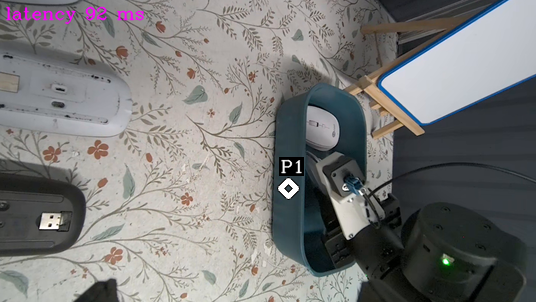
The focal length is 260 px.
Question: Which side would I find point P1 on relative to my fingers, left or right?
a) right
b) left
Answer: a

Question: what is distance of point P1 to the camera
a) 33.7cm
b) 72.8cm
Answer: a

